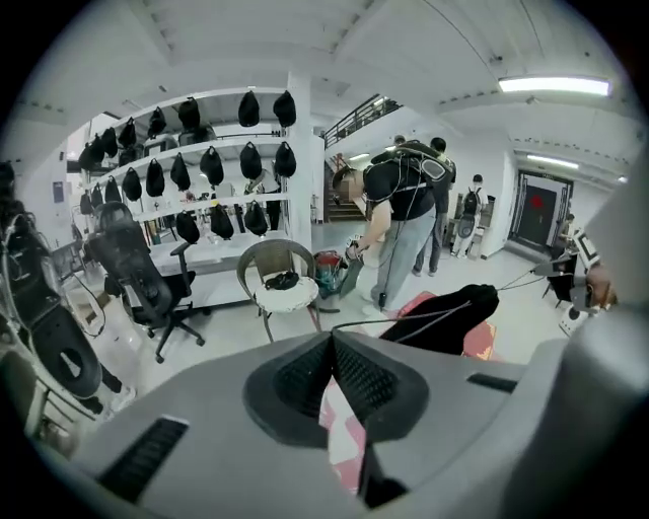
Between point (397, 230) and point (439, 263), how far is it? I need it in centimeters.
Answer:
200.0 centimeters
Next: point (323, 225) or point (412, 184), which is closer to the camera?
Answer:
point (412, 184)
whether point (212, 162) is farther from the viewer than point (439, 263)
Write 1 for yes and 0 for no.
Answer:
0
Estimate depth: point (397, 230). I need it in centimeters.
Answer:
97.4 centimeters
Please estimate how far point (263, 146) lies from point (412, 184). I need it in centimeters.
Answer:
107.3 centimeters
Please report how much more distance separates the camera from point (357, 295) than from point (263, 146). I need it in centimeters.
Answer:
62.6 centimeters
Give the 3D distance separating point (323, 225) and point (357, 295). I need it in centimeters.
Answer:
262.7 centimeters
